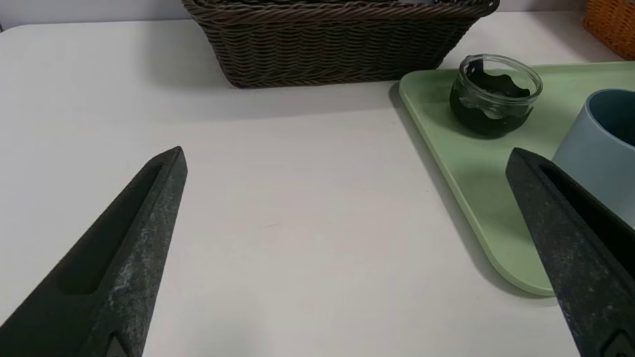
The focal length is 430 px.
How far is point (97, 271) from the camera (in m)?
0.078
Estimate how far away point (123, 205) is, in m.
0.094
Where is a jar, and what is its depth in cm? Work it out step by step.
Pixel: (497, 115)
Edges: (456, 77), (529, 113)
Size in pixels = sqrt((529 - 456)^2 + (113 - 77)^2) = 81 px
Physical size ≈ 7.0 cm
Depth = focal length * physical size / size in pixels = 430 * 7.0 / 81 = 37.2 cm
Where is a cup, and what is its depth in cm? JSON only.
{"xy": [627, 159], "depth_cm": 24.5}
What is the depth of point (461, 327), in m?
0.272
